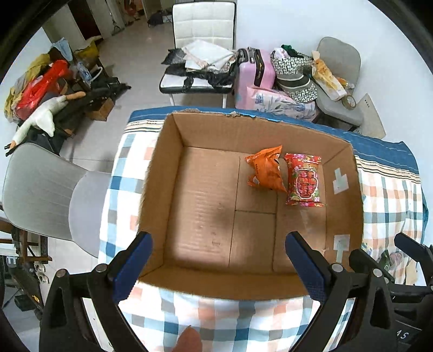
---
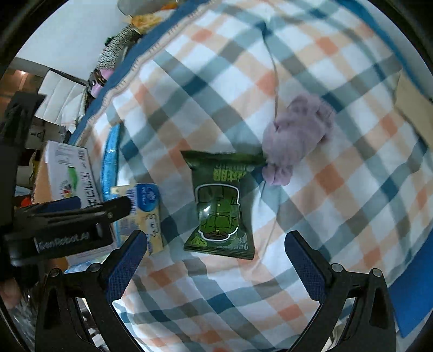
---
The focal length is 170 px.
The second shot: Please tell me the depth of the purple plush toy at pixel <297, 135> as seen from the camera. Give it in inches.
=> roughly 5.4 inches
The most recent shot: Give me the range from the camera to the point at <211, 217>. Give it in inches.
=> roughly 6.6 inches
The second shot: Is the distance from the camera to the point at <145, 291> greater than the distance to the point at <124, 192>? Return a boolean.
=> true
